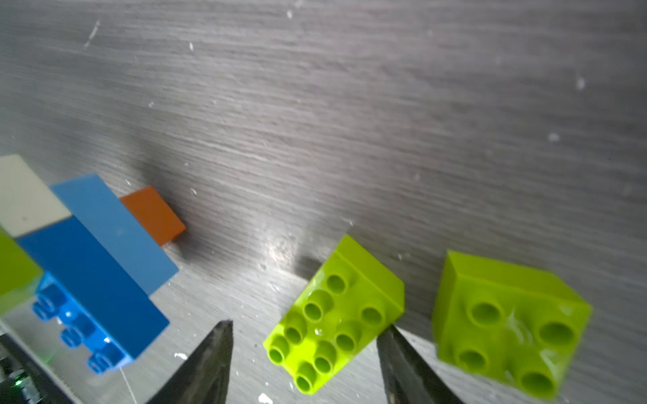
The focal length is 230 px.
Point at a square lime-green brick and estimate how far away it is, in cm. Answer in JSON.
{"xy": [507, 325], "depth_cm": 6.9}
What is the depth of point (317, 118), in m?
0.096
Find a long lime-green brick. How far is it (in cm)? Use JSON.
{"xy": [336, 322], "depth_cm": 9.1}
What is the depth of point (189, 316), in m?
0.159
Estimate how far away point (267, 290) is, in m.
0.127
